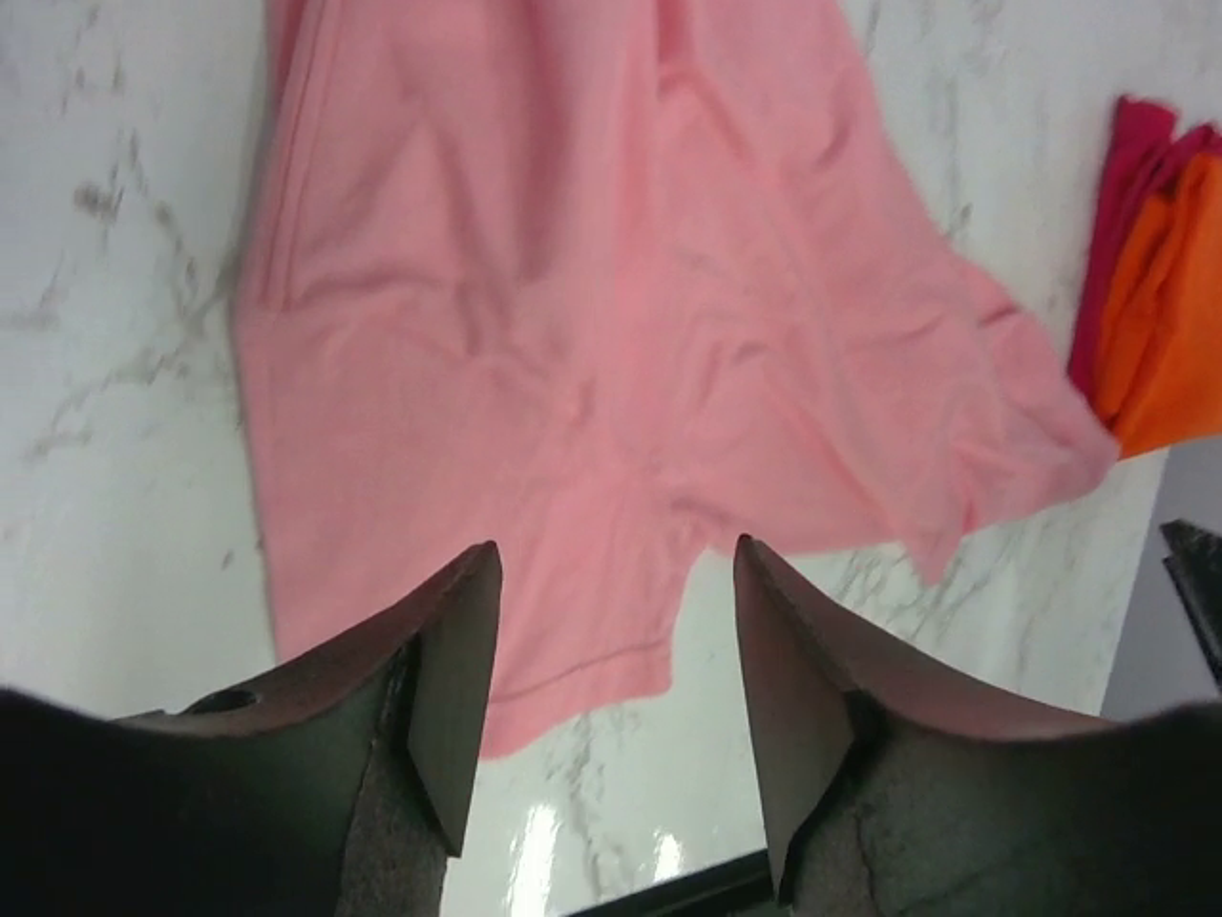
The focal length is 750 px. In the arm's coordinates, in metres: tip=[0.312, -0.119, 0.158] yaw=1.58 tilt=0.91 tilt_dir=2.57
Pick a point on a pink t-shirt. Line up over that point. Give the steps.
Pink t-shirt: pixel (608, 300)
Going straight down, the gripper lands at: (386, 464)
Gap right in the image: about 0.092 m
Gap up in the image: about 0.059 m
Image right, in the arm's axes = (cos(yaw), sin(yaw)) = (cos(1.58), sin(1.58)) = (-0.009, 1.000)
Image up, in the arm's axes = (-sin(yaw), cos(yaw)) = (-1.000, -0.009)
Move = gap right * image right + gap up * image up = 0.092 * (-0.009, 1.000) + 0.059 * (-1.000, -0.009) = (-0.060, 0.091) m
Target = tip + move = (0.312, -0.119) + (-0.060, 0.091) = (0.252, -0.028) m
Distance to move = sqrt((-0.060)^2 + 0.091^2) = 0.109 m
Lined up to begin with (within 0.02 m)? 0.109 >= 0.02, so no
